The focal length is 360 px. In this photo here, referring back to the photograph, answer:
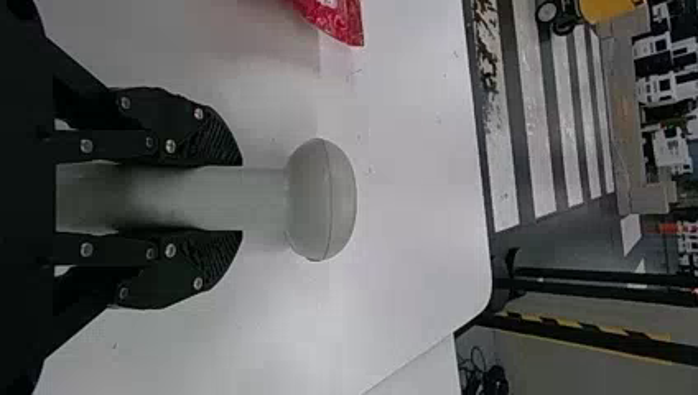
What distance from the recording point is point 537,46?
3053mm

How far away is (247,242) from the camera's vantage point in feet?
0.747

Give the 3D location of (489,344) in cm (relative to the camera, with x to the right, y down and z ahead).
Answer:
(77.4, 85.4, 203.8)

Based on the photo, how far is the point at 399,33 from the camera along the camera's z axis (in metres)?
0.361

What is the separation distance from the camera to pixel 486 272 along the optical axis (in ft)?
1.501

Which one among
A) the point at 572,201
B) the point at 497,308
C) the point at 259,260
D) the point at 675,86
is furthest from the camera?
the point at 675,86

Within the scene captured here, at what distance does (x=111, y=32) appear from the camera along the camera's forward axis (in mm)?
180

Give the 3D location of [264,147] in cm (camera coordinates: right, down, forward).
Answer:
(-6.0, -3.3, 23.9)

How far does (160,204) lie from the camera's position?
0.581ft

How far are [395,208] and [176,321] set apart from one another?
0.205m

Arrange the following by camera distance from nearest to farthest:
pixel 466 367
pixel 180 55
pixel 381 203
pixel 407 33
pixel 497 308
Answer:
pixel 180 55 < pixel 381 203 < pixel 407 33 < pixel 466 367 < pixel 497 308

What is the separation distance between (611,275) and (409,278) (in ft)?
7.267

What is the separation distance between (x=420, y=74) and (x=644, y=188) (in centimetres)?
634.5

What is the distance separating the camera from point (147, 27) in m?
0.192

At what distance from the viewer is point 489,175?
2.210 meters

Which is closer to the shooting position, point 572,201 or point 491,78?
point 491,78

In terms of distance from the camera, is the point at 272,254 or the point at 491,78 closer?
the point at 272,254

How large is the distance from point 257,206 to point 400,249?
0.591 feet

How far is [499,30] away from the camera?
2.492m

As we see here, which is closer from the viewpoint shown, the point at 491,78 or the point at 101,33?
the point at 101,33

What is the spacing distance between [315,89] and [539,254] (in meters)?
2.894

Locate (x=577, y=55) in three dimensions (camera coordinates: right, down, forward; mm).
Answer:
(2536, -1610, 4044)

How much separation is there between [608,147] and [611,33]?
6.173 feet
